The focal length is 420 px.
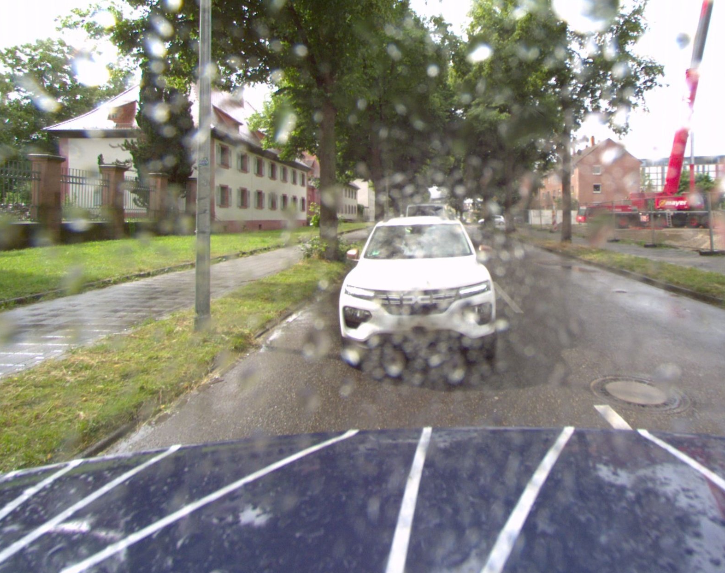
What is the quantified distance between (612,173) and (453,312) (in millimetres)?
65788

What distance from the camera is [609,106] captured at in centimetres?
1576

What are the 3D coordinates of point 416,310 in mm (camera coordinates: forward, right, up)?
(3792, 513, -201)

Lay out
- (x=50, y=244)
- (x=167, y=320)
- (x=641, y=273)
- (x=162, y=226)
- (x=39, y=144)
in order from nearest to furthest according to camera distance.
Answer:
1. (x=167, y=320)
2. (x=641, y=273)
3. (x=50, y=244)
4. (x=162, y=226)
5. (x=39, y=144)

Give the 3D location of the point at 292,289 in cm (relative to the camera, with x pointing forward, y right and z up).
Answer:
(924, -137, -2)

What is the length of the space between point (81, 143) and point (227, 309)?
102ft

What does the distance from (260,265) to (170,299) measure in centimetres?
491

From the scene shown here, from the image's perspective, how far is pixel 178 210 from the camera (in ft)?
91.8

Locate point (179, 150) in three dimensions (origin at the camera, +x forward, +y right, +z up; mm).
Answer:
(26363, -10811, 8321)

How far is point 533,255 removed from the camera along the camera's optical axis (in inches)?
608

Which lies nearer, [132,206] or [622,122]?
[622,122]

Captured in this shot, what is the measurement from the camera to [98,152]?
3119 centimetres

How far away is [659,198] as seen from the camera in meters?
40.1

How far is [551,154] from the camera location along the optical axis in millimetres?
25736

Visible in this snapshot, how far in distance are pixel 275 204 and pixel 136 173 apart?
15.5 metres

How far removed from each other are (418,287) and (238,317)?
3912mm

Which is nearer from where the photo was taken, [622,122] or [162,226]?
[622,122]

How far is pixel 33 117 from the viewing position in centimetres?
3635

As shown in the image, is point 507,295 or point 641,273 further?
point 641,273

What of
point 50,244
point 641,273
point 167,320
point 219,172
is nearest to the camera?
point 167,320

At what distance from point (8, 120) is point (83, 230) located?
77.7 ft

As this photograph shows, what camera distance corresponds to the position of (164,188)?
25252 millimetres

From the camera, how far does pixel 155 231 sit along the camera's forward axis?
24.9 meters
